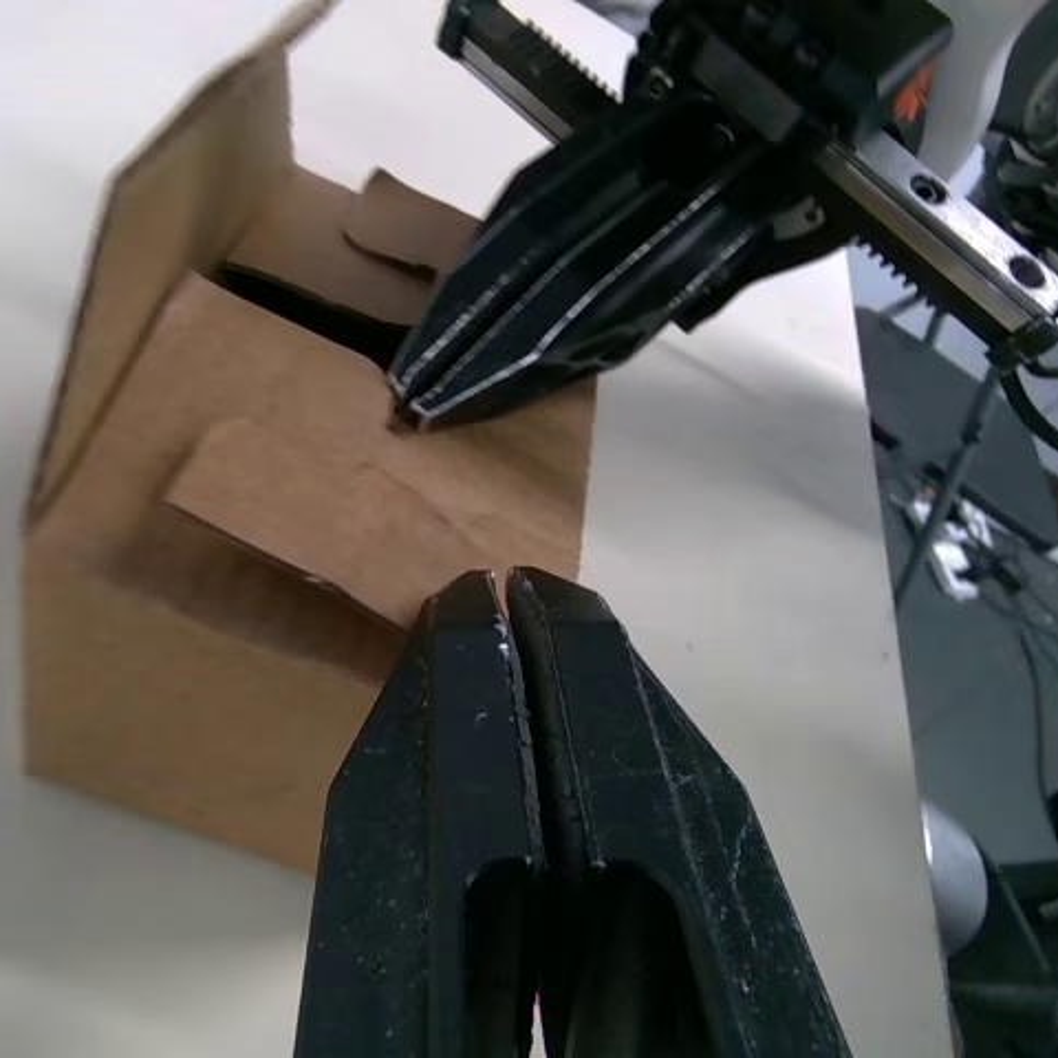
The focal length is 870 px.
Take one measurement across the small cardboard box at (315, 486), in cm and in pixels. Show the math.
Actual size ≈ 12.8 cm
Opposite edges: (226, 840), (393, 180)
Size in the image = √((393 − 226)² + (840 − 180)²) = 681 px
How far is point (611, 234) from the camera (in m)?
0.130
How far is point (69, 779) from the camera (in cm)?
13.8
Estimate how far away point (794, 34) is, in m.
0.131
